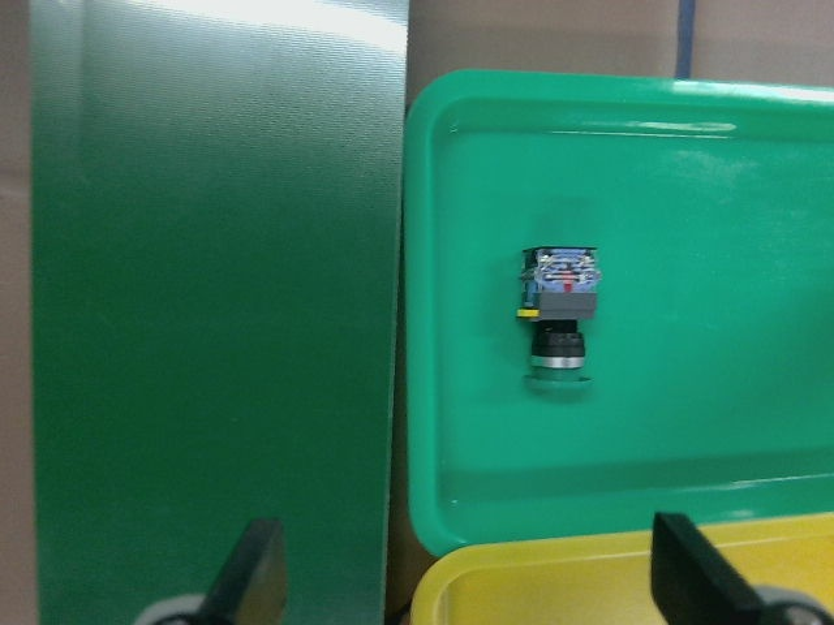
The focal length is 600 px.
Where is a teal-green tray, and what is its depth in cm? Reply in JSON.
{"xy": [696, 182], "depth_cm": 35.8}
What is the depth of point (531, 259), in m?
0.33
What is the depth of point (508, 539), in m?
0.33
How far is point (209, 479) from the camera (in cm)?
25.8
